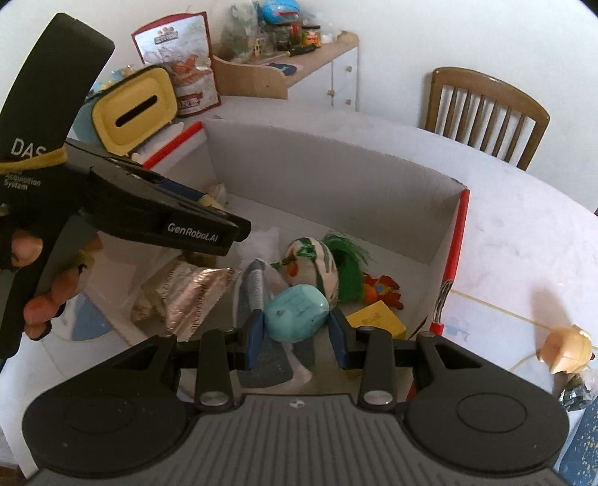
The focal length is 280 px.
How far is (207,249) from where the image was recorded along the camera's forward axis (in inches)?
5.40

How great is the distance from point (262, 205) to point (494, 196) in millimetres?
328

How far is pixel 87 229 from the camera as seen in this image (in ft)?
0.389

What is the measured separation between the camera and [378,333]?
0.093 meters

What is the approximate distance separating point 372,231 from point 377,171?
2.79 inches

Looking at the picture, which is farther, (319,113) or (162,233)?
(319,113)

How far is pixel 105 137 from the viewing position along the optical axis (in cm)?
36.3

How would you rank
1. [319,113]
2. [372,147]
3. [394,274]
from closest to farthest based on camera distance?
[394,274] → [372,147] → [319,113]

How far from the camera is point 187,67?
17.13 inches

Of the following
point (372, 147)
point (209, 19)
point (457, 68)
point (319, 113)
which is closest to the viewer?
point (372, 147)

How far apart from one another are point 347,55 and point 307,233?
81.2 cm

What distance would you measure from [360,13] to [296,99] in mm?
589

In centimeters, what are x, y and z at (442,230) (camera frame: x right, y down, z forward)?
(12.8, -1.7, 22.2)

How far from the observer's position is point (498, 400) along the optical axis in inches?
1.80

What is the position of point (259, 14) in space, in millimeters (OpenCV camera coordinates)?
(-130, -825, 717)

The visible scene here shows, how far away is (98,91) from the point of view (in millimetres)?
324

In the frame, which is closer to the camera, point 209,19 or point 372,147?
point 372,147

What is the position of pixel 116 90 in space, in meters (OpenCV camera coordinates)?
(-0.300, -0.264, 0.336)

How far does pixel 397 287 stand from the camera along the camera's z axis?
0.246 meters

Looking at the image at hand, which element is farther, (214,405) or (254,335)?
(254,335)

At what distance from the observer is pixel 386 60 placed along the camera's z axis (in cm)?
84.8

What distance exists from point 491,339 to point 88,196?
0.319 metres

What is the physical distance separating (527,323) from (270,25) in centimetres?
100.7
